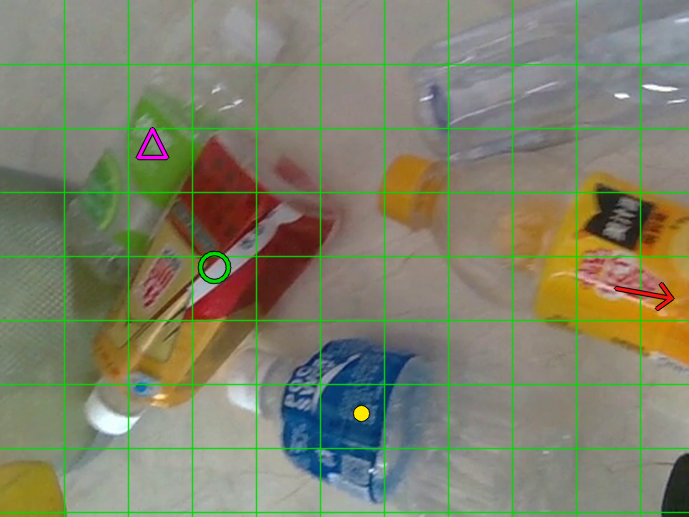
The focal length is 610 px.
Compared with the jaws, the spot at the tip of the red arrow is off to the right.
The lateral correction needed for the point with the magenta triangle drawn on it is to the left.
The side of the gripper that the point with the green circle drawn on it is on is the left.
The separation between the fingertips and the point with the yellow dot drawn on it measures 16 cm.
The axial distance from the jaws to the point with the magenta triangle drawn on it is 24 cm.
